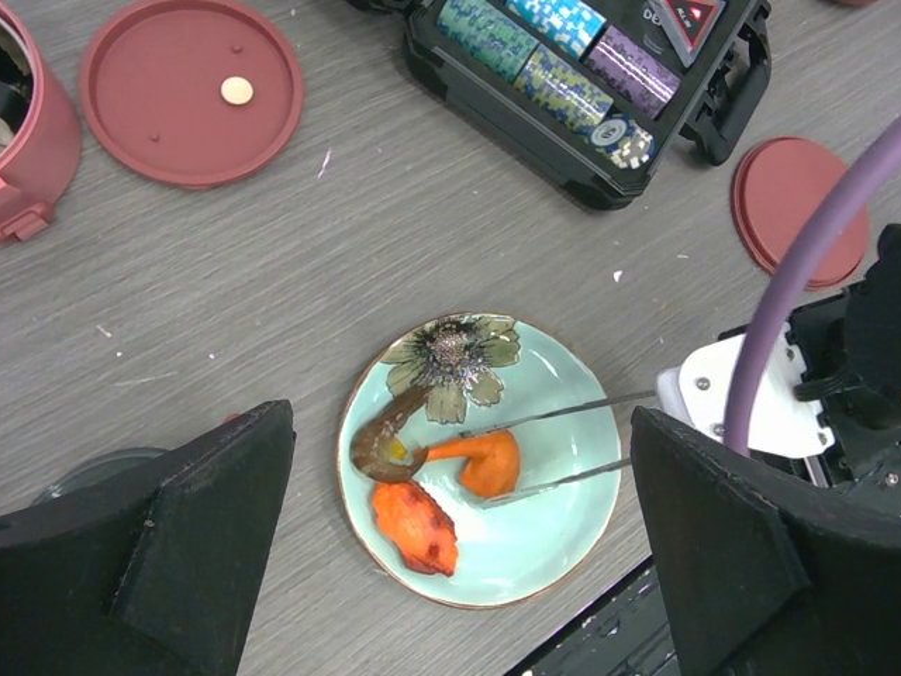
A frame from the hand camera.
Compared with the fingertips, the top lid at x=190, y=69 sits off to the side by 19.4 centimeters left.
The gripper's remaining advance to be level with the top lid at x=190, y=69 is 33.8 centimeters.
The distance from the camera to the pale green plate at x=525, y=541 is 42.2 centimeters.
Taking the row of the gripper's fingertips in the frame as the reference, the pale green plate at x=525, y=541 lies below it.
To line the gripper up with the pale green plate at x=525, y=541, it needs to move 4.1 centimeters right.
